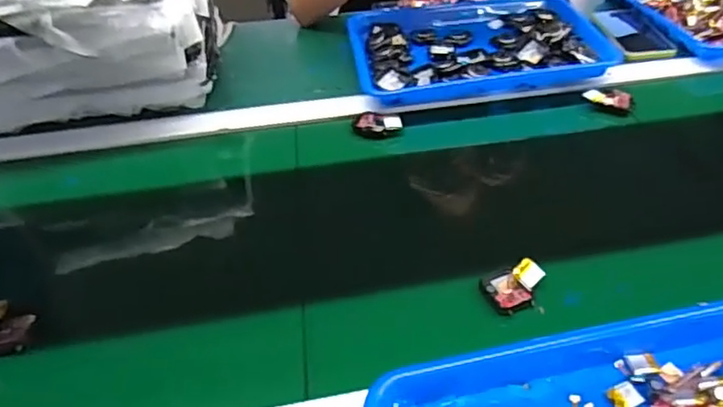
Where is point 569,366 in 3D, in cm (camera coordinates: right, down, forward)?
(15.6, 12.2, 43.2)

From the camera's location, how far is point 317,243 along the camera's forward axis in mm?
1058

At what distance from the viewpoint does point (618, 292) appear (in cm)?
54.4

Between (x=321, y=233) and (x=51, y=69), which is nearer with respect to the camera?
(x=51, y=69)

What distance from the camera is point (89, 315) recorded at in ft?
3.28

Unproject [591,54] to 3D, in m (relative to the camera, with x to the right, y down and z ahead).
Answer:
(0.290, -0.189, 0.738)

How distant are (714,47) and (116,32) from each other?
2.385 feet

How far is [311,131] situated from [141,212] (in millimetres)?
256

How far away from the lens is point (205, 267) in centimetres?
102.9

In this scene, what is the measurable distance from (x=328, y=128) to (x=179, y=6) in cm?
20.0

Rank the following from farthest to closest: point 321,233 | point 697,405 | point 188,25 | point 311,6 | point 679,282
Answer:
point 321,233 → point 311,6 → point 188,25 → point 679,282 → point 697,405

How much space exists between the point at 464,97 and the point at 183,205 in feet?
1.24

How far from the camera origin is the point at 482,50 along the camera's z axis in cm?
79.0

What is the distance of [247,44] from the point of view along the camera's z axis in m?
0.96

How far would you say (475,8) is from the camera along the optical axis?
0.90 m

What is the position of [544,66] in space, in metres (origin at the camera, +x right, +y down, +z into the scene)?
(0.232, -0.174, 0.749)

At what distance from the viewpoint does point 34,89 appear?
722 millimetres

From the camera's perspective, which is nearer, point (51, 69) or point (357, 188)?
point (51, 69)

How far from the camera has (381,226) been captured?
1.08 meters

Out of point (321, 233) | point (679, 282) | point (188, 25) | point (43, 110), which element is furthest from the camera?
point (321, 233)

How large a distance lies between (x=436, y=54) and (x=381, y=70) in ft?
0.33

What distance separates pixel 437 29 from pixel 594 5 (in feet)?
1.00

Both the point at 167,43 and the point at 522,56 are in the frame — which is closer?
the point at 167,43
